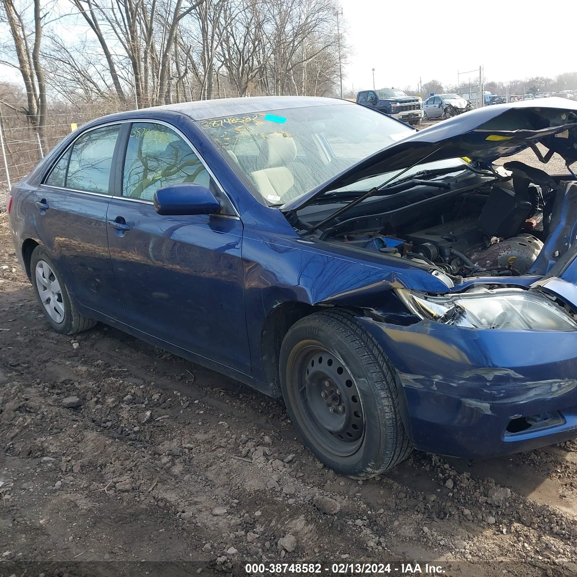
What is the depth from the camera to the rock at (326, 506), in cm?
268.9
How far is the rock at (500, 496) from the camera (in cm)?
267.6
